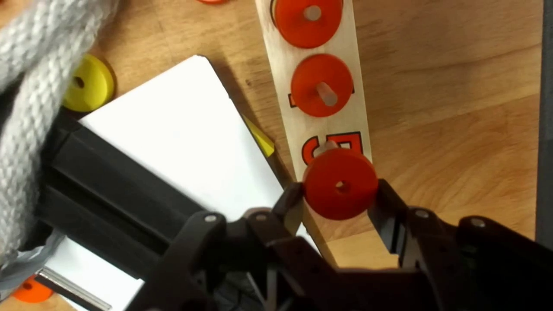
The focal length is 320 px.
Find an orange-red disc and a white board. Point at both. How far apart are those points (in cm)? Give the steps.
Orange-red disc: pixel (330, 203), depth ≈ 15.4 cm
White board: pixel (181, 138), depth ≈ 19.5 cm
Offset in the image plane ≈ 9.1 cm
Depth offset = 19.5 - 15.4 = 4.1 cm
Total distance = √(offset in the image plane² + depth offset²) = √(9.1² + 4.1²) = 10.0 cm
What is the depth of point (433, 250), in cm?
9.6
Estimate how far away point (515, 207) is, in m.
0.252
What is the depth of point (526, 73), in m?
0.211
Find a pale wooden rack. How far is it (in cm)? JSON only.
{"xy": [303, 122], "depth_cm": 20.5}
